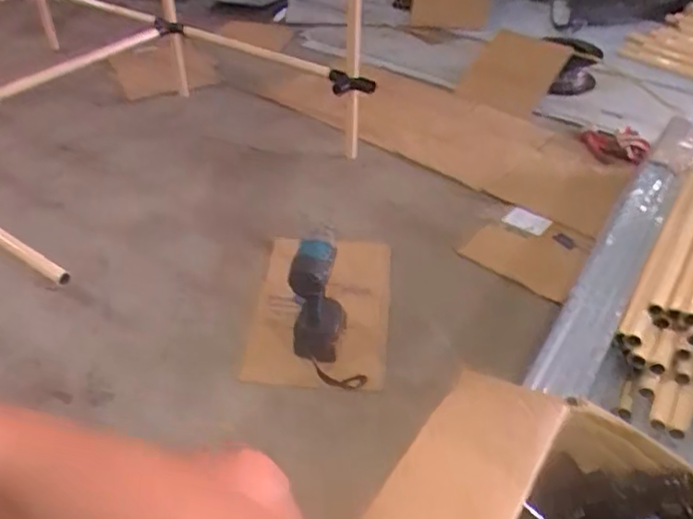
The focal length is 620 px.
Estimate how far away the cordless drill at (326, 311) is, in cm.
106.3
